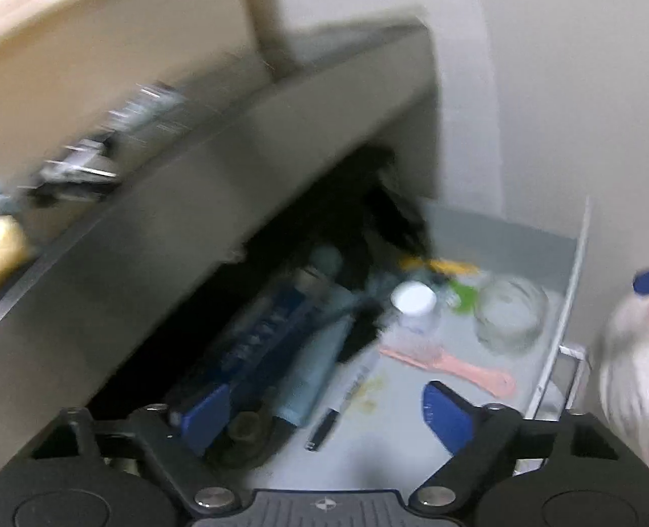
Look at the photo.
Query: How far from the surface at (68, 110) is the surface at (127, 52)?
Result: ~8.6 cm
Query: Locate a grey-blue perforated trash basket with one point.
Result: Grey-blue perforated trash basket not found
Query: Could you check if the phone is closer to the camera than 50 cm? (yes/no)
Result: Not in view
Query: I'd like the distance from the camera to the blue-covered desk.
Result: Not in the image
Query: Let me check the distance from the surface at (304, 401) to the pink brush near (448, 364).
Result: ~15.9 cm
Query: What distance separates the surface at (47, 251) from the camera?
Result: ~13.4 cm
